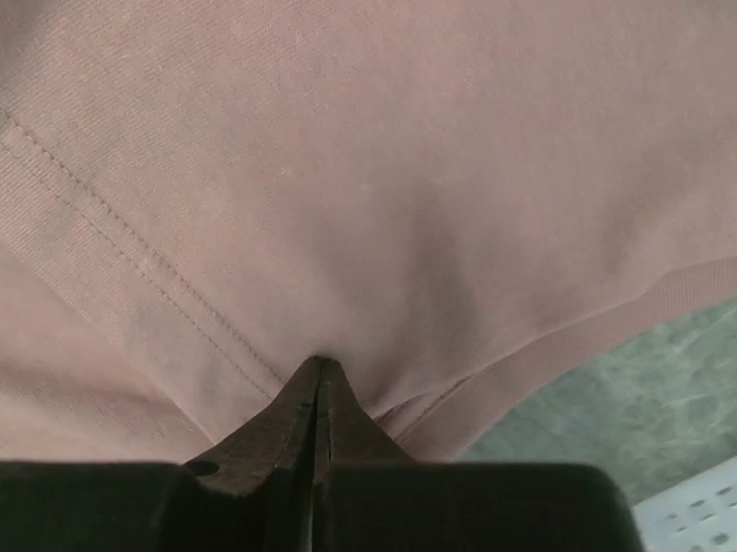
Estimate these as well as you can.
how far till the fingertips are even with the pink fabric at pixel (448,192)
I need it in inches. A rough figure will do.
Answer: 1 inch
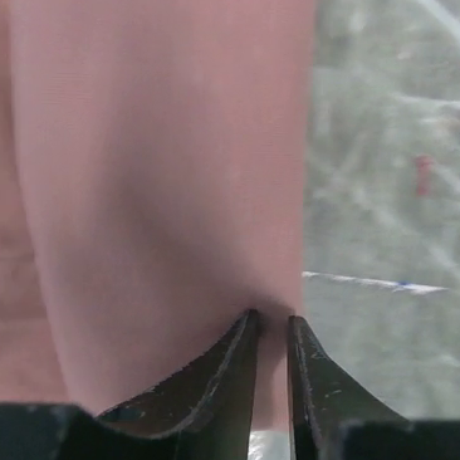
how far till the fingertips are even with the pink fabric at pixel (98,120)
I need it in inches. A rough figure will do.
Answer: 2 inches
